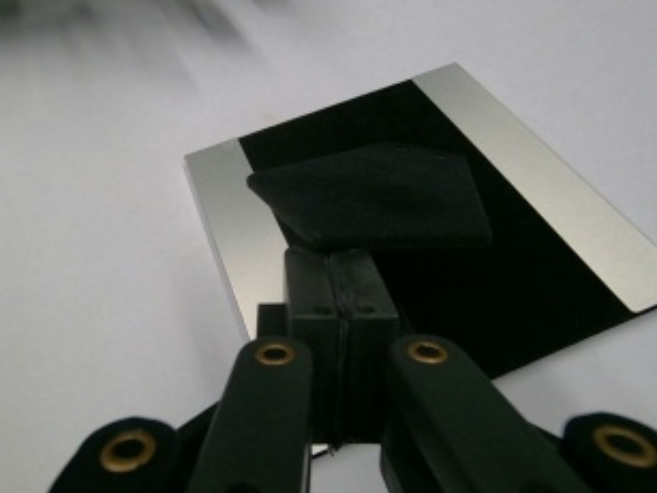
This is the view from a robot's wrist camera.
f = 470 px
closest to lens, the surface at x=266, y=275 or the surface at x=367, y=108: The surface at x=266, y=275.
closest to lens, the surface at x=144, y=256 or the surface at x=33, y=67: The surface at x=144, y=256.
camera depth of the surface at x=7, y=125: 258 mm.
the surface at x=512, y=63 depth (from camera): 266 mm.
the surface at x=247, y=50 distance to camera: 288 mm.
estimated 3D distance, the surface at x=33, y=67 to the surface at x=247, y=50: 145 mm.
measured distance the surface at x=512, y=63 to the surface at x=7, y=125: 293 mm.
